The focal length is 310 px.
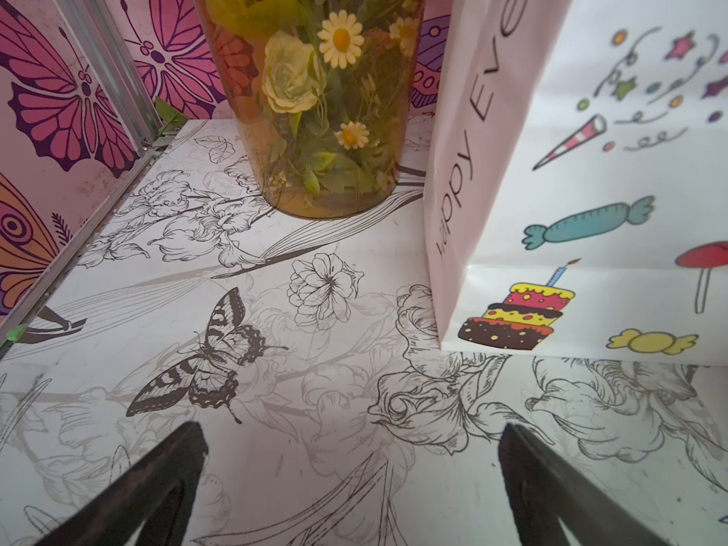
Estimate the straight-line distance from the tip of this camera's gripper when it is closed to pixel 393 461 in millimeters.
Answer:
74

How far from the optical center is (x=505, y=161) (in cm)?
9.9

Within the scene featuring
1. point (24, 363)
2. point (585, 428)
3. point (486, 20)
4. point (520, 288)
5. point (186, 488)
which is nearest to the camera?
point (186, 488)

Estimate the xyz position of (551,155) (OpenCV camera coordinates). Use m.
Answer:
(0.056, -0.033, 0.094)

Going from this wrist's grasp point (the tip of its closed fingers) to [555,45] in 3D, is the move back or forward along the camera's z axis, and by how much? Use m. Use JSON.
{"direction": "back", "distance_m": 0.021}

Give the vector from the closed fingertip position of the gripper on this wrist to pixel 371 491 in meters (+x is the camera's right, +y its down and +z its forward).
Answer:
(0.007, 0.049, 0.052)

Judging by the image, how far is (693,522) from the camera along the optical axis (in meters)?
0.141

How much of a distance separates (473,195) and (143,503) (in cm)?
13.6

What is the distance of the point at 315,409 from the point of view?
6.75 inches

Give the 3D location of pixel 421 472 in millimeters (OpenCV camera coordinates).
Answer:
(27, 92, 153)

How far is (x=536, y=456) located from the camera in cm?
7.9

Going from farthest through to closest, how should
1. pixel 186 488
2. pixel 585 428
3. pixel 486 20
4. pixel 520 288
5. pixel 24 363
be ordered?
pixel 24 363
pixel 585 428
pixel 520 288
pixel 486 20
pixel 186 488

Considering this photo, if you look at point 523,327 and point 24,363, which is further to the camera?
point 24,363

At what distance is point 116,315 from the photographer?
21.1 cm

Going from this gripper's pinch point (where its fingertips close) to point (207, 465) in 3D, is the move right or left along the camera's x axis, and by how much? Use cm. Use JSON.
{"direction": "left", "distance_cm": 7.7}

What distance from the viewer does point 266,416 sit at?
6.66 inches

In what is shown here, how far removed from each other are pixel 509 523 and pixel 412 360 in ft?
0.266

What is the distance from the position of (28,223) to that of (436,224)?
1.202 ft

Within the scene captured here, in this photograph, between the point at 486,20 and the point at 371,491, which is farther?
the point at 371,491

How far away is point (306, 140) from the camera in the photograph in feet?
0.705

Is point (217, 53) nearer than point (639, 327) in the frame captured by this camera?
No

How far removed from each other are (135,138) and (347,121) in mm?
354

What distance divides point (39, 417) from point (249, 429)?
0.402 ft

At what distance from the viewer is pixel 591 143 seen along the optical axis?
0.296 feet

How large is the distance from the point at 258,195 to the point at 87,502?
0.232 metres

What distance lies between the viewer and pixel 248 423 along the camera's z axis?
167mm

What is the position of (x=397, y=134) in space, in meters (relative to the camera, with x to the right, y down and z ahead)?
(0.026, -0.105, 0.246)
